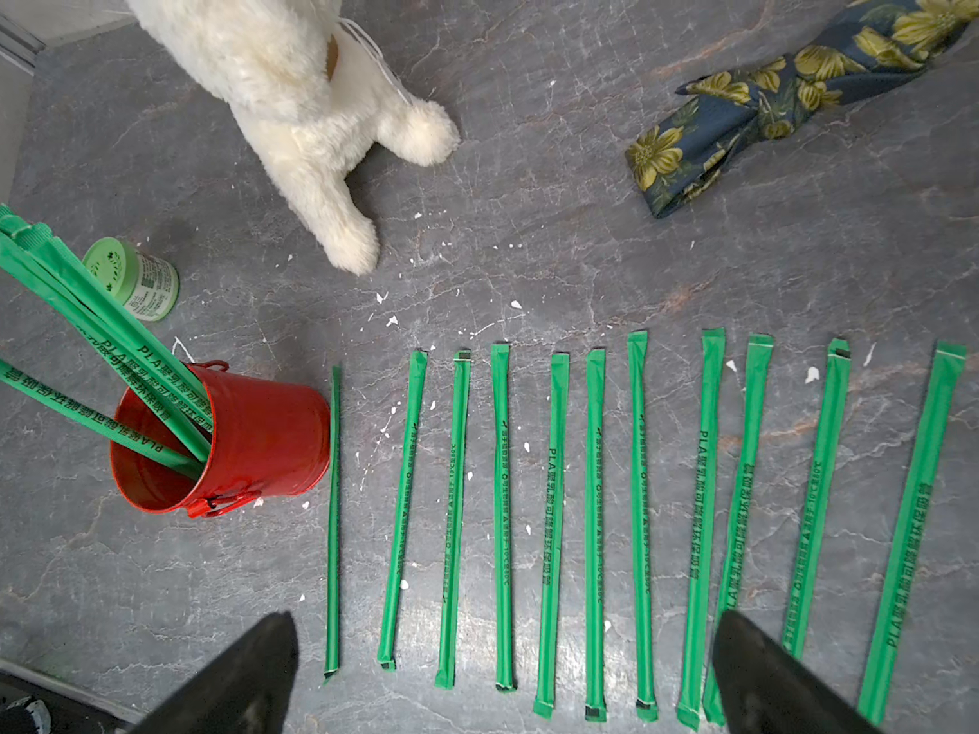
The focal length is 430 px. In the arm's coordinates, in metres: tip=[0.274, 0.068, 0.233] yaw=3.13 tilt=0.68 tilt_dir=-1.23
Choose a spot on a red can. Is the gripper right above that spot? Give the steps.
Red can: at (264, 435)
Going straight down, the gripper lands at: (597, 519)
Gap right in the picture ≈ -0.230 m
Gap up in the picture ≈ 0.053 m
Picture right, in the arm's axes = (cos(yaw), sin(yaw)) = (cos(3.13), sin(3.13)) = (-1.000, 0.012)
Picture up, in the arm's axes = (-sin(yaw), cos(yaw)) = (-0.012, -1.000)
Move = gap right × picture right + gap up × picture up = -0.230 × (-1.000, 0.012) + 0.053 × (-0.012, -1.000) = (0.229, -0.056) m
New position = tip + move = (0.274, 0.068) + (0.229, -0.056) = (0.503, 0.012) m
Length of the move = √(0.229² + (-0.056)²) = 0.236 m
Lined up (within 0.02 m)? 0.236 ≥ 0.02, so no
